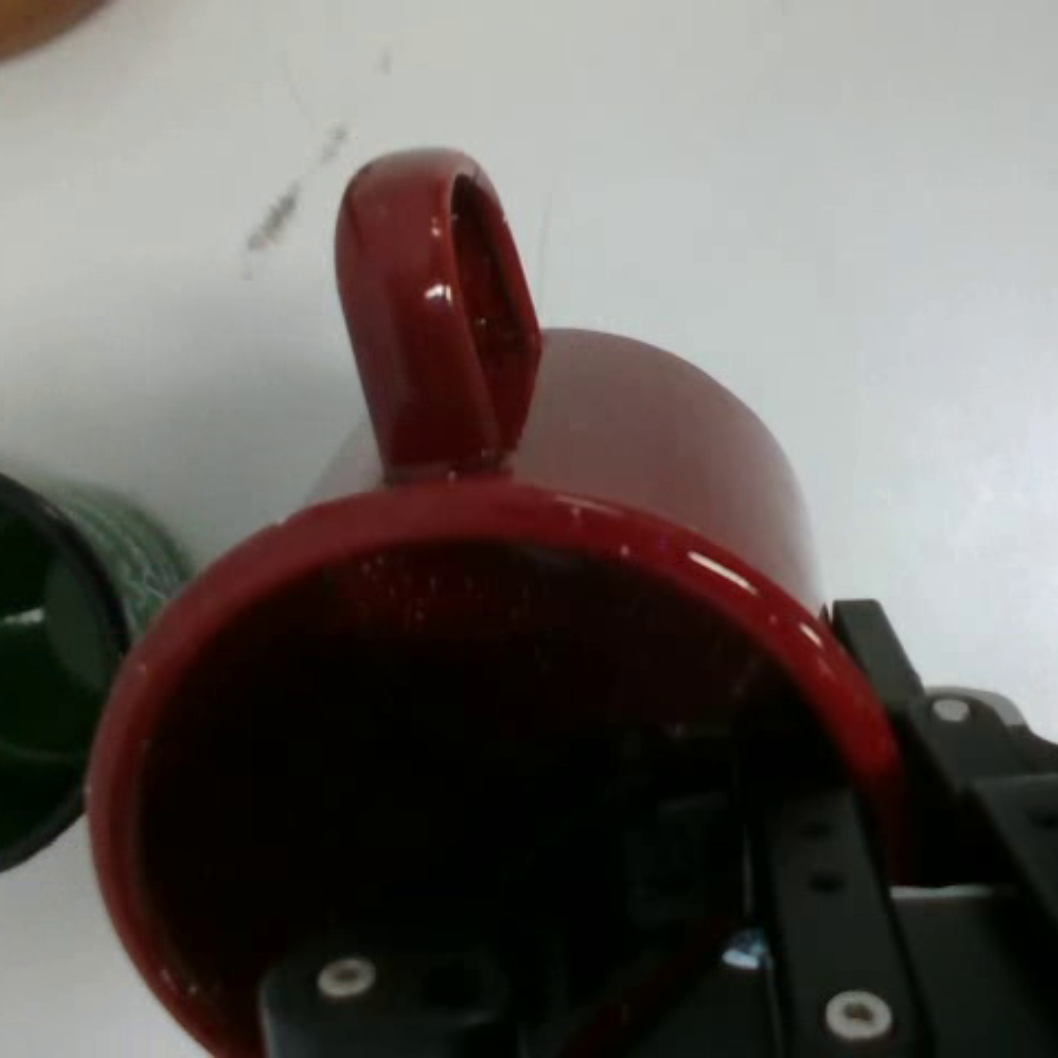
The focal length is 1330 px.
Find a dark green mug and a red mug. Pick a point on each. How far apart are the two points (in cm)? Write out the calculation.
Dark green mug: at (27, 584), depth ≈ 35.5 cm
Red mug: at (352, 676), depth ≈ 20.6 cm
Offset in the image plane ≈ 11.4 cm
Depth offset = 35.5 - 20.6 = 14.9 cm
Total distance = √(offset in the image plane² + depth offset²) = √(11.4² + 14.9²) = 18.8 cm
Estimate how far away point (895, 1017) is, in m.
0.093
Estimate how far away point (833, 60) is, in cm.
35.4
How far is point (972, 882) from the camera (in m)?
0.127
